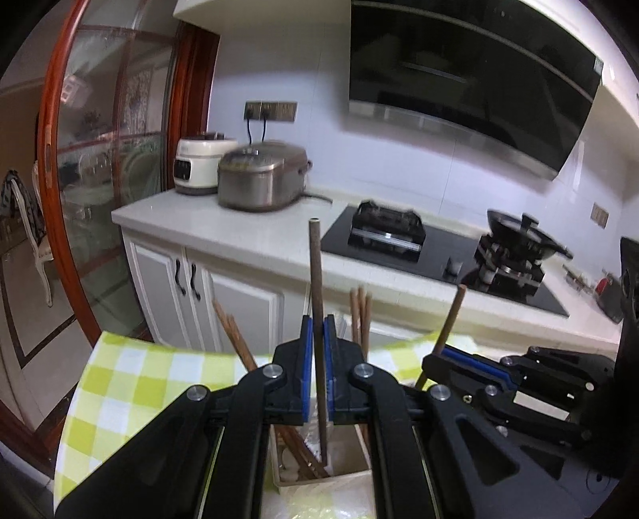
How far from the camera would you say pixel (209, 296) is? -> 68.4cm
What distance is pixel (297, 264) from the camera at? -> 51.6cm
Quick one: pixel (264, 391) nearer the lens than pixel (517, 280)? -> yep
Pixel (267, 300) — depth? -> 61.8cm
what is distance of pixel (251, 66) to the camera -> 84.6cm
